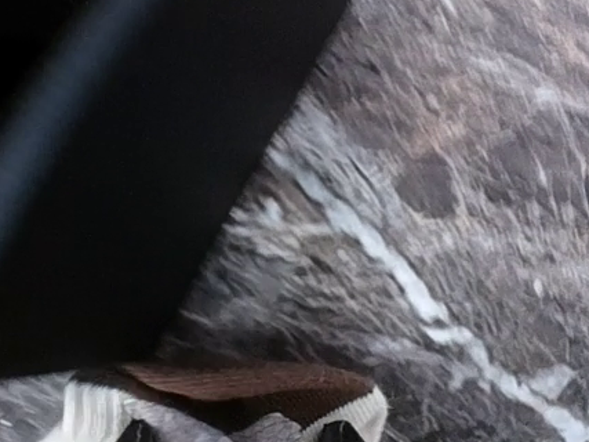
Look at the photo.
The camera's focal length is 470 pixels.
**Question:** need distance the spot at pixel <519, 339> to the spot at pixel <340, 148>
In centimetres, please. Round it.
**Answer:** Somewhere around 7 centimetres.

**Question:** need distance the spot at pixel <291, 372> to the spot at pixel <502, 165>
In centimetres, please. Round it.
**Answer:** Somewhere around 7 centimetres.

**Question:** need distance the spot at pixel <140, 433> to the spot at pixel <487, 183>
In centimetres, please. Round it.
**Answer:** Somewhere around 10 centimetres.

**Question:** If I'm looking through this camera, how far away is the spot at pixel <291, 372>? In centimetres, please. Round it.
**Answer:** Somewhere near 10 centimetres.

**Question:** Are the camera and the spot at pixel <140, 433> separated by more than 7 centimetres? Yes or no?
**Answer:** yes

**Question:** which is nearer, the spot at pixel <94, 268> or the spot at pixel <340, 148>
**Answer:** The spot at pixel <94, 268>, by the look of it.

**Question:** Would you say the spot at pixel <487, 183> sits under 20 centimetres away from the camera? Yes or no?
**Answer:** yes

